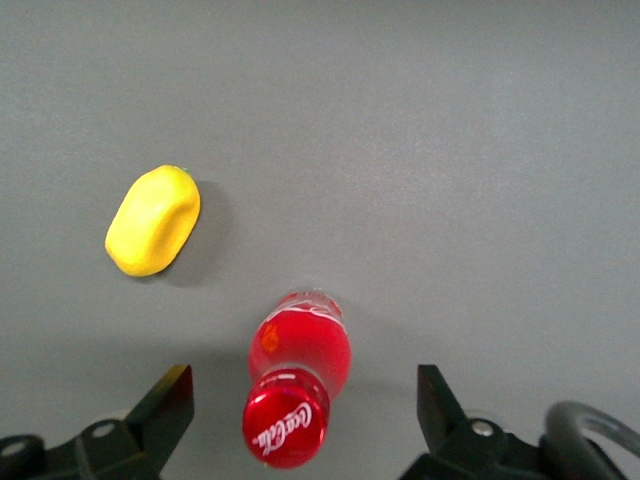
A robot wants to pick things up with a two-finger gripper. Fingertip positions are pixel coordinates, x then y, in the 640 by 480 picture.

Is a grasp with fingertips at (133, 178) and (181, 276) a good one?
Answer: Yes

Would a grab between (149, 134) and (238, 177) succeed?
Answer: No

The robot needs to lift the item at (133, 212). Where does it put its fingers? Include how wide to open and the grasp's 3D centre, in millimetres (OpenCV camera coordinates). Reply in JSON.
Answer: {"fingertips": [[132, 171], [189, 277]], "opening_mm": 89, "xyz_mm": [-120, -12, 281]}

